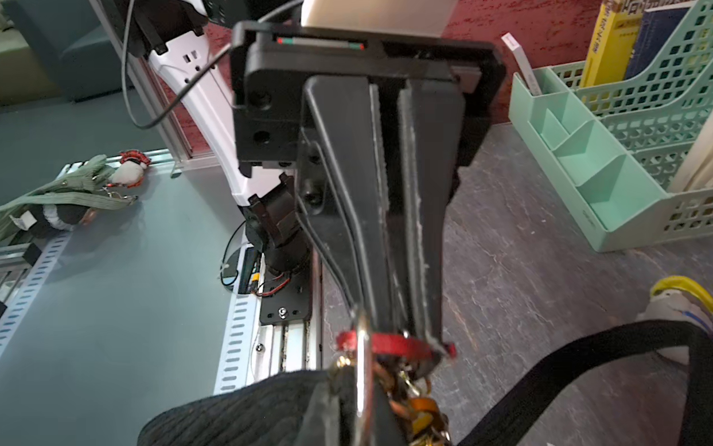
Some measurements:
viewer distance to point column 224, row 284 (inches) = 23.1
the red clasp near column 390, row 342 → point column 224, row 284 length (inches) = 21.1
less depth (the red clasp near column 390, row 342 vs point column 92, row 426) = red clasp near column 390, row 342
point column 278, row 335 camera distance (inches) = 20.8
